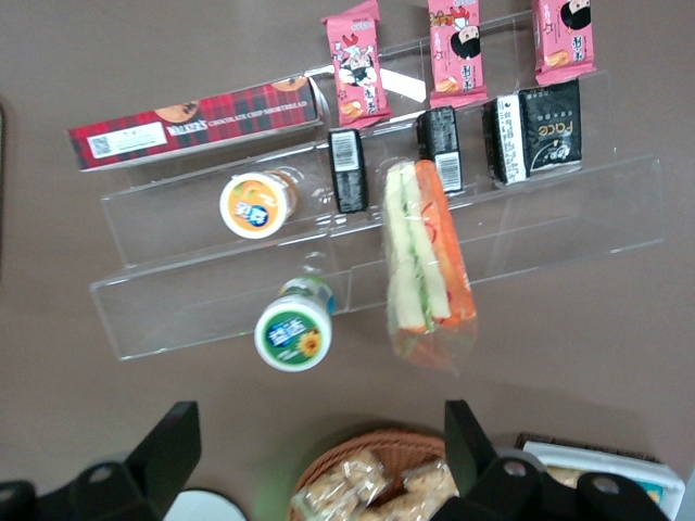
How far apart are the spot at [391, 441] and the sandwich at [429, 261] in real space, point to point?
The real-world distance between the spot at [391, 441] and the sandwich at [429, 261] is approximately 33.6 centimetres.
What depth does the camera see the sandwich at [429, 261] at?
The camera sees the sandwich at [429, 261] at a depth of 29.9 centimetres.
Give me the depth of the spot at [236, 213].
The range from the camera to the spot at [236, 213] is 34.9 centimetres.
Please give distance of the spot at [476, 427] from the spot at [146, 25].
The spot at [476, 427] and the spot at [146, 25] sit about 54.7 centimetres from each other.
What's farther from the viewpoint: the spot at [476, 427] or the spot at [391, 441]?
Of the two, the spot at [476, 427] and the spot at [391, 441], the farther is the spot at [391, 441].
